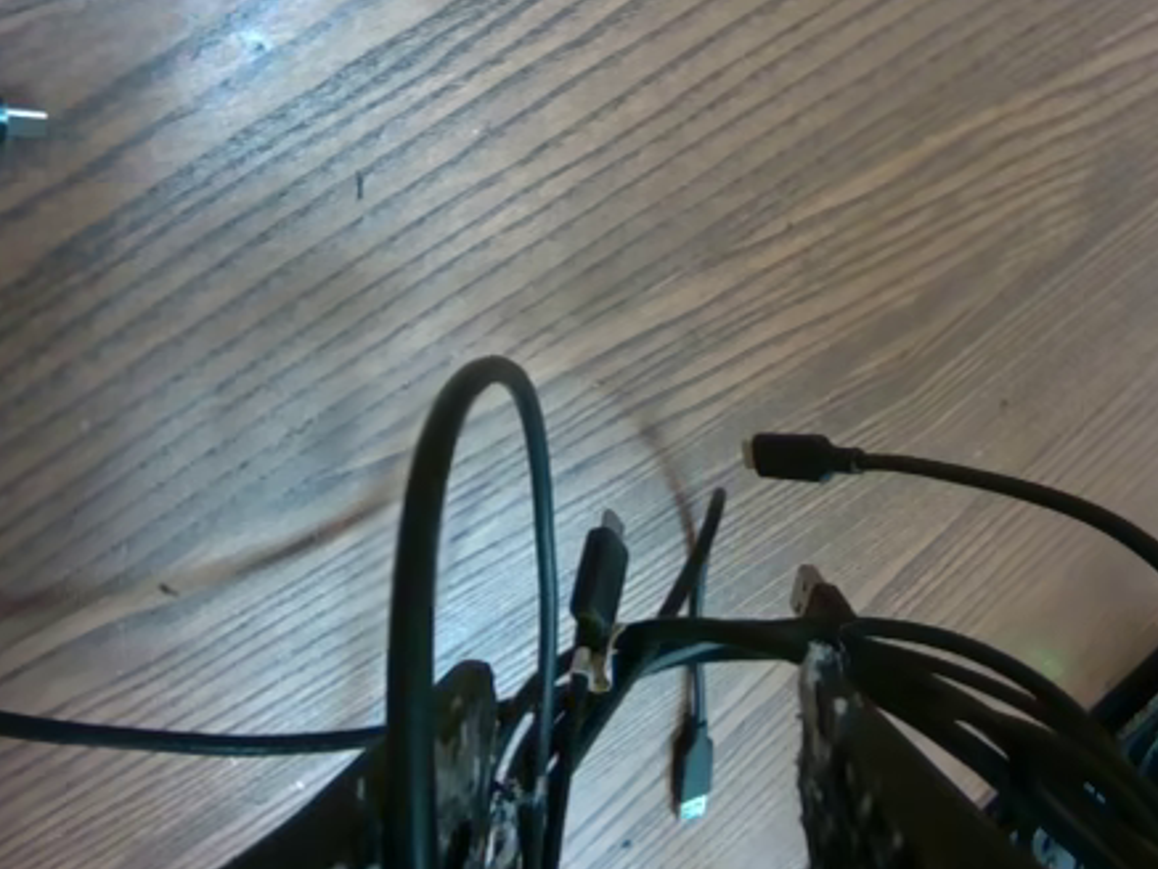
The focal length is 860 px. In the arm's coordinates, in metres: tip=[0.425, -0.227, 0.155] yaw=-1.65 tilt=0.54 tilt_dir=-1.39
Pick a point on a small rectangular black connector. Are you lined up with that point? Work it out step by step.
Small rectangular black connector: at (796, 454)
Where the gripper would land: (355, 363)
Offset right in the image ~ 0.150 m
Offset up in the image ~ -0.053 m
Image right, in the arm's axes = (cos(yaw), sin(yaw)) = (cos(-1.65), sin(-1.65)) = (-0.079, -0.997)
Image up, in the arm's axes = (-sin(yaw), cos(yaw)) = (0.997, -0.079)
Move = offset right * image right + offset up * image up = 0.150 * (-0.079, -0.997) + (-0.053) * (0.997, -0.079) = (-0.065, -0.145) m
Goal = tip + move = (0.425, -0.227) + (-0.065, -0.145) = (0.360, -0.372) m
Distance to move = sqrt((-0.065)**2 + (-0.145)**2) = 0.159 m
Lined up (within 0.02 m)? 0.159 >= 0.02, so no
